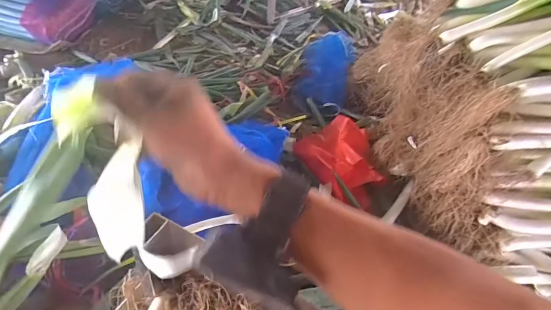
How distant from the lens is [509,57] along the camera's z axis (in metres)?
0.69

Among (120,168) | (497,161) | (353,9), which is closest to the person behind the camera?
(120,168)

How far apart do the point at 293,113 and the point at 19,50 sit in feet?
3.32

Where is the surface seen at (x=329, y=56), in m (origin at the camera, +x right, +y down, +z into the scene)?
(0.191, -0.350, 1.201)

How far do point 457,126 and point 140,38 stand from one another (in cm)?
113.5

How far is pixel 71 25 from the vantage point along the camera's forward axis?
124.4 cm

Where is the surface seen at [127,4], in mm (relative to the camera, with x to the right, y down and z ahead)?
(-625, -639, 1432)

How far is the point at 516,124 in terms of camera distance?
697mm

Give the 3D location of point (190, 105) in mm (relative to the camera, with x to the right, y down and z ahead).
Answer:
(-62, -36, 245)

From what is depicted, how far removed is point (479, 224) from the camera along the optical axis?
692 mm

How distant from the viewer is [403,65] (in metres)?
0.85

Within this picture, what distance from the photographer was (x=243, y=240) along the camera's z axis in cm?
21.9

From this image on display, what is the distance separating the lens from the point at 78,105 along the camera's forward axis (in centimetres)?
23.9

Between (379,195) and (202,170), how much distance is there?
0.67 meters

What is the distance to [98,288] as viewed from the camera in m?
0.60

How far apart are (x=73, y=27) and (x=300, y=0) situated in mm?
951

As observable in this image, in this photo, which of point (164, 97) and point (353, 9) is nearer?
point (164, 97)

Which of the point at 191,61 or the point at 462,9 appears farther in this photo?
the point at 191,61

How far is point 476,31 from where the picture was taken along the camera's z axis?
0.75m

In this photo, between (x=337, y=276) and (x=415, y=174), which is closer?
(x=337, y=276)

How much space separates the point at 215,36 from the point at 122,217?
1135 mm

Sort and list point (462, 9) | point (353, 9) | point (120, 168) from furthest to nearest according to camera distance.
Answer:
point (353, 9), point (462, 9), point (120, 168)

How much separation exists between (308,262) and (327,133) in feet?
2.48
